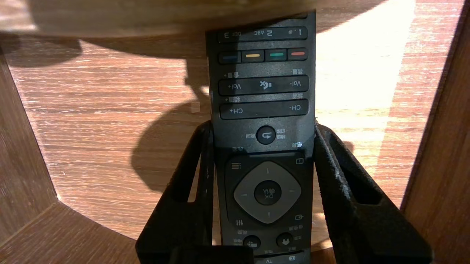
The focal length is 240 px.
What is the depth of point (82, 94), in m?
0.145
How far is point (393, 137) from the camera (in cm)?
13.4
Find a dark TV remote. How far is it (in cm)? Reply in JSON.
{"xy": [260, 54], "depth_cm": 8.0}
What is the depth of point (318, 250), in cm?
17.1
